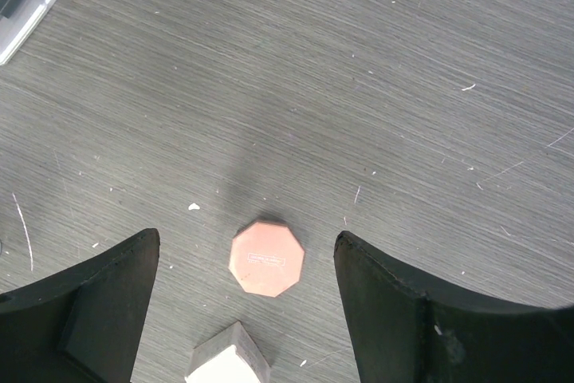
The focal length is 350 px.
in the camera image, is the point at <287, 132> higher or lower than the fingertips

higher

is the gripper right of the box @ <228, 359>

yes

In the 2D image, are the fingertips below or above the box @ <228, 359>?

above

